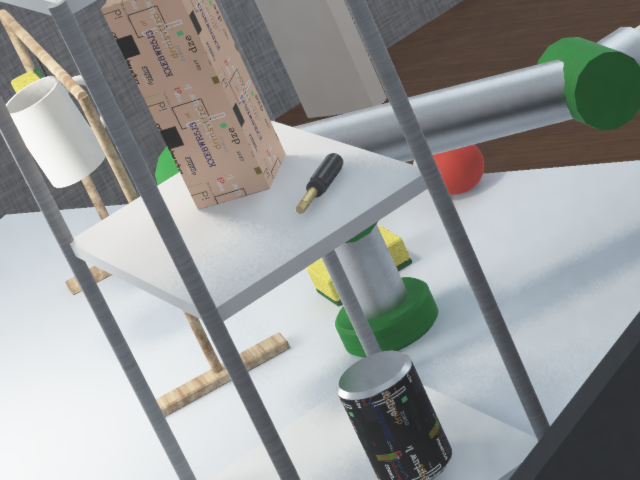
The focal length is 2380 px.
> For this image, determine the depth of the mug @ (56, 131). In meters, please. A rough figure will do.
approx. 2.6 metres
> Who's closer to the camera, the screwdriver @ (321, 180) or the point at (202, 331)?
the screwdriver @ (321, 180)
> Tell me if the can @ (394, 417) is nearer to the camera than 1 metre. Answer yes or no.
no
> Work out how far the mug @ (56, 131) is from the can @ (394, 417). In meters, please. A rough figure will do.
approx. 0.6 metres
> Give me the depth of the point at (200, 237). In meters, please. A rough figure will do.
approx. 2.1 metres
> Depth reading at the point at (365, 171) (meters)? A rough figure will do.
approx. 2.1 metres
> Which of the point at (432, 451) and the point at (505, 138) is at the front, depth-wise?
the point at (432, 451)
